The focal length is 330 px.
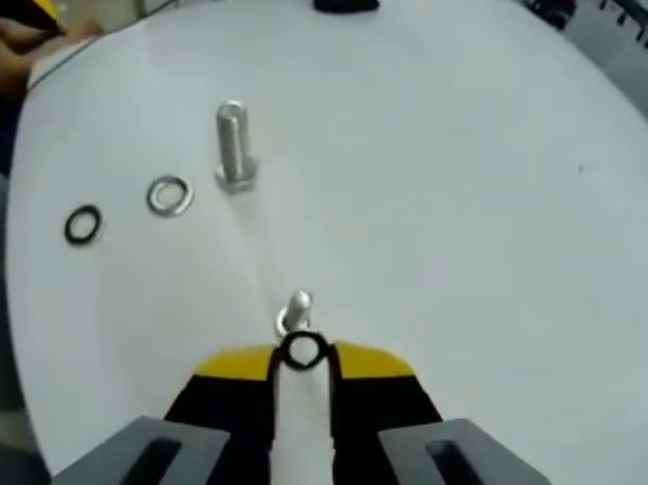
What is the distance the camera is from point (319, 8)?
387 millimetres

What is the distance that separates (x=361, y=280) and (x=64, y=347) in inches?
8.10

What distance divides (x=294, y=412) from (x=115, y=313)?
127 mm

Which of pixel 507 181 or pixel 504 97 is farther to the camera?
pixel 504 97

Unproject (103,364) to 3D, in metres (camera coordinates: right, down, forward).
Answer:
(-0.133, 0.082, 0.162)

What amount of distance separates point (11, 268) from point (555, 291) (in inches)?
17.60

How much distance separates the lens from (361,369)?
0.301ft

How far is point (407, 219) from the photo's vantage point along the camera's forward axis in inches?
9.58

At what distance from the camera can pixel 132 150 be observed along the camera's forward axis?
23.7 centimetres

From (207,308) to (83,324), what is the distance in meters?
0.089

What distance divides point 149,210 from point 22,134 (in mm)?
211

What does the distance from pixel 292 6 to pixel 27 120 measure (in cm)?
39.6

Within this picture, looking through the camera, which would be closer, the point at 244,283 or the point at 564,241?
the point at 244,283

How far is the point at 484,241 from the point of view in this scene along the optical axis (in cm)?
24.5

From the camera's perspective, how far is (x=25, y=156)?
21.6 centimetres

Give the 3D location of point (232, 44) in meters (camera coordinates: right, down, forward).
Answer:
(-0.105, -0.232, 0.326)

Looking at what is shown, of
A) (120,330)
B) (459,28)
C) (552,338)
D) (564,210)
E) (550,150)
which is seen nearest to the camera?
(120,330)

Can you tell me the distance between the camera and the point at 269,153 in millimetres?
254

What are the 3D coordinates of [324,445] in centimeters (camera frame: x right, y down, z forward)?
(0.3, 11.8, 16.5)

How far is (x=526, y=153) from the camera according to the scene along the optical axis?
308 mm

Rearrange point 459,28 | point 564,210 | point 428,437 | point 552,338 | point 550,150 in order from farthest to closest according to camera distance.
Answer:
point 459,28
point 550,150
point 564,210
point 552,338
point 428,437

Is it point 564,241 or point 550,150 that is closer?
point 564,241

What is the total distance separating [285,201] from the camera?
0.772 feet
